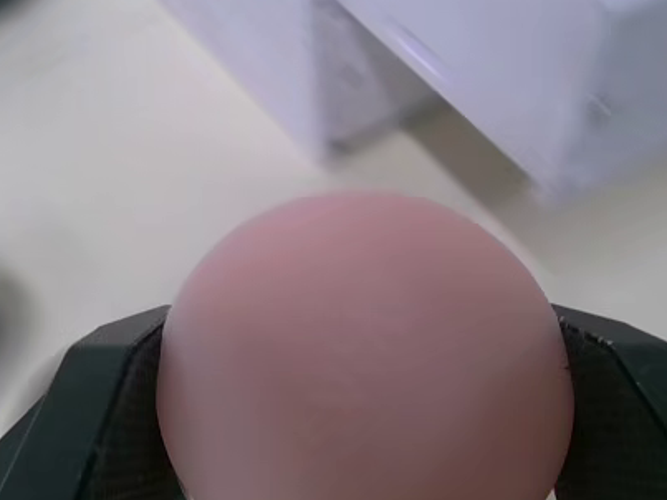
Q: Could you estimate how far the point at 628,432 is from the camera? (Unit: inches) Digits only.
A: 2.8
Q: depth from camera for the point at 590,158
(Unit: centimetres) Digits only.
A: 13.1
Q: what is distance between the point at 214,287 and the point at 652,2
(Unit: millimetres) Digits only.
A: 85
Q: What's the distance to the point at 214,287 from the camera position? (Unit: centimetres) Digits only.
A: 8.7
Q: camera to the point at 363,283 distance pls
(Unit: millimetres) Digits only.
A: 88
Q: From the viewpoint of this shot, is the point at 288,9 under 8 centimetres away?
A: No
